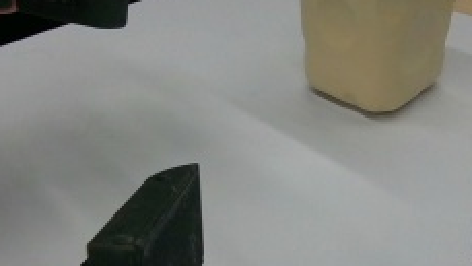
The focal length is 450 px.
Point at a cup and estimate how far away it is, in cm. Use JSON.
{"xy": [378, 13], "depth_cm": 25.0}
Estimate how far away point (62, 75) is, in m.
0.377
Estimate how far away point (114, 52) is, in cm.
40.4
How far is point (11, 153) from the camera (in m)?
0.295
